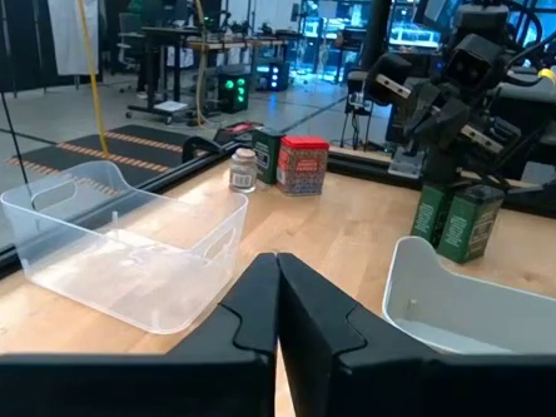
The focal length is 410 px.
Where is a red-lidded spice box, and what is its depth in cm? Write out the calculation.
Pixel: (304, 148)
Edges: (298, 194), (305, 137)
Apparent size = √((305 - 298)² + (194 - 137)²) = 57 px
True size ≈ 8.6 cm
Depth = focal length · true size / apparent size = 410 · 8.6 / 57 = 61.9 cm
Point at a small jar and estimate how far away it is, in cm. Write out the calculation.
Pixel: (244, 159)
Edges: (242, 148), (242, 192)
Apparent size = 192 - 148 = 44 px
True size ≈ 6.5 cm
Depth = focal length · true size / apparent size = 410 · 6.5 / 44 = 60.6 cm
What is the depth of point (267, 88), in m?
5.035
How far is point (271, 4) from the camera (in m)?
4.531
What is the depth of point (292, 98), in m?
4.887
